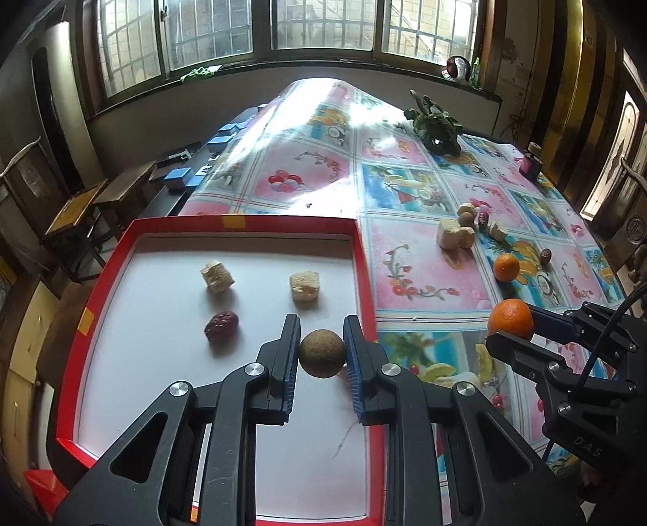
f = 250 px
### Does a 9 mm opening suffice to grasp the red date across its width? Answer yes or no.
no

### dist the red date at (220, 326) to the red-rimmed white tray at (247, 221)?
around 116 mm

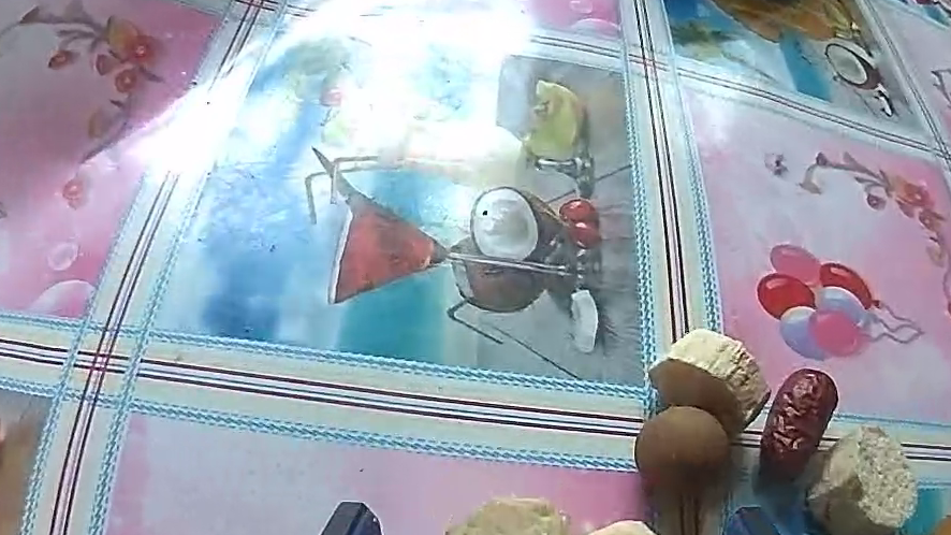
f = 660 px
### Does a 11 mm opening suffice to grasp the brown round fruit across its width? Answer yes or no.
no

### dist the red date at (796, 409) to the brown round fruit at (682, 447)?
around 39 mm

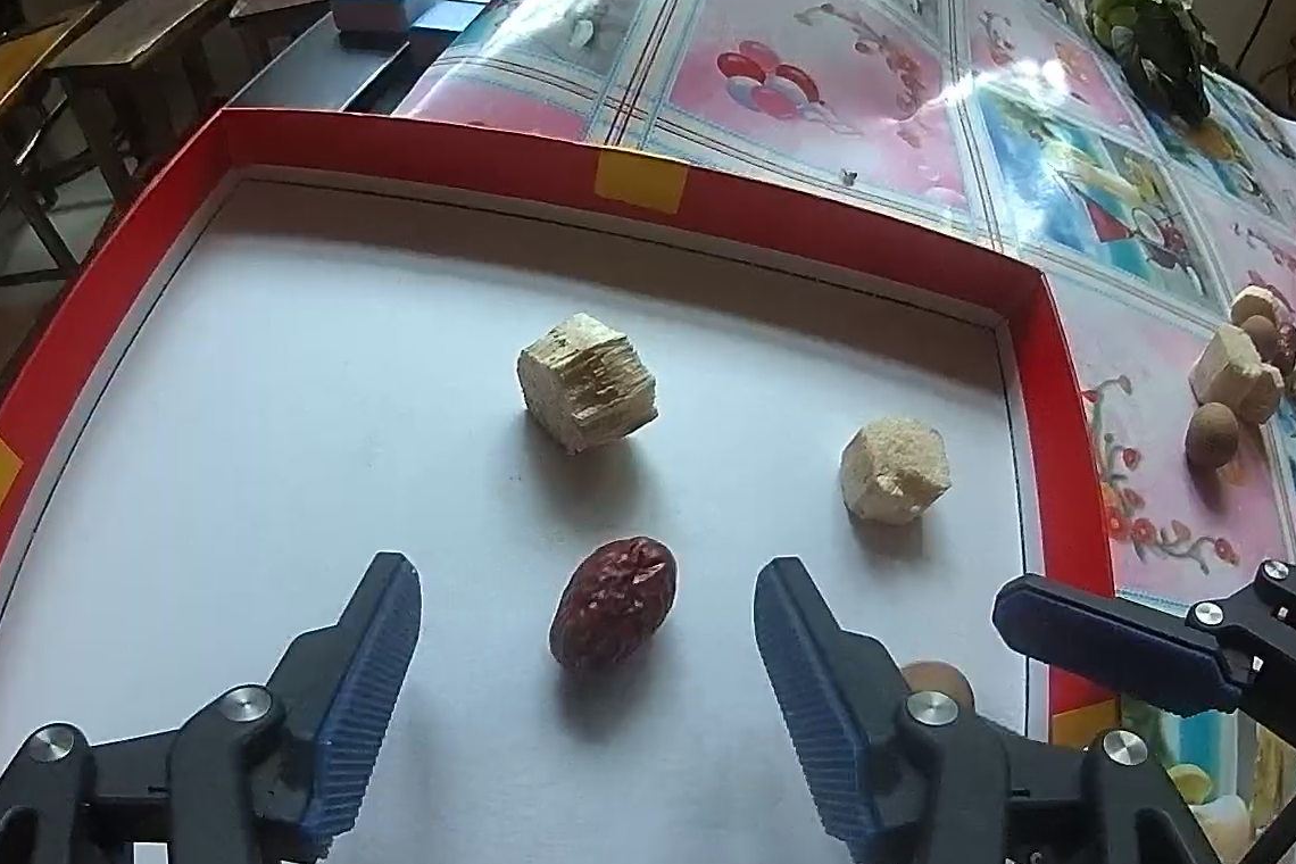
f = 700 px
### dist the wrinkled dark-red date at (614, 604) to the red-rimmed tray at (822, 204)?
around 122 mm

